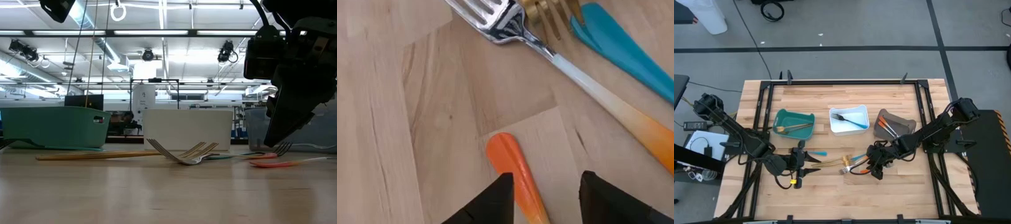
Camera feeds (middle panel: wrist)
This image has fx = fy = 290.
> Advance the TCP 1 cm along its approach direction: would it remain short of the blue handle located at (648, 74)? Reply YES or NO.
YES.
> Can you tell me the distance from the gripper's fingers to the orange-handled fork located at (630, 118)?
~46 mm.
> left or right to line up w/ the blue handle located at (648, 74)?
Right.
